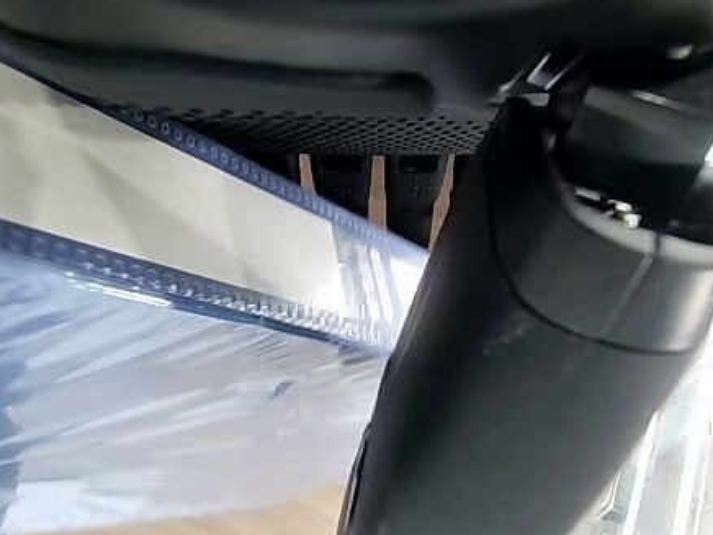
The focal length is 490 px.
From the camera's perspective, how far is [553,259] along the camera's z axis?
0.194 ft

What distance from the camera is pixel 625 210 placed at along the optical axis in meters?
0.061

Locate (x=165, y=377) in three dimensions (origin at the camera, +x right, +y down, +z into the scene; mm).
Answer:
(-46, 26, 124)

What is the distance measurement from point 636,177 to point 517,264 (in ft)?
0.060

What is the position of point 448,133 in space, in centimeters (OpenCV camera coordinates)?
(1.8, -2.6, 9.5)

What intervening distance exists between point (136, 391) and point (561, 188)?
115 mm

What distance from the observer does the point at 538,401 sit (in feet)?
0.232

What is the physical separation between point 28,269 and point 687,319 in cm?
9.8

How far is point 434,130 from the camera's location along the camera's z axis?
0.093 meters

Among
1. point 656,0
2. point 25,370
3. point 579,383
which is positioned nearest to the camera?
point 656,0

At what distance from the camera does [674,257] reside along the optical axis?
0.182 feet

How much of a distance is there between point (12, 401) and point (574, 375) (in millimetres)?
126

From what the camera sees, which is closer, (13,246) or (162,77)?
(162,77)

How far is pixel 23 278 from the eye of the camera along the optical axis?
8.6 centimetres

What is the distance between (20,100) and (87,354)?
0.052 metres

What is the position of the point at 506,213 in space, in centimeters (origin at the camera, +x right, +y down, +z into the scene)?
(1.9, -0.7, 6.3)

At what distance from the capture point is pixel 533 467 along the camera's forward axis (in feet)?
0.258

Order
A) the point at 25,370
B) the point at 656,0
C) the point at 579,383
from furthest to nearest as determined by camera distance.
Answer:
the point at 25,370 → the point at 579,383 → the point at 656,0

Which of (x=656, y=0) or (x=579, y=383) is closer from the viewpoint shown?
(x=656, y=0)

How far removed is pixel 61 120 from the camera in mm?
93

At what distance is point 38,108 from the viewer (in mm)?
91

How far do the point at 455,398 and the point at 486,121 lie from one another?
0.051m

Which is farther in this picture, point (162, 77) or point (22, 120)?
point (22, 120)
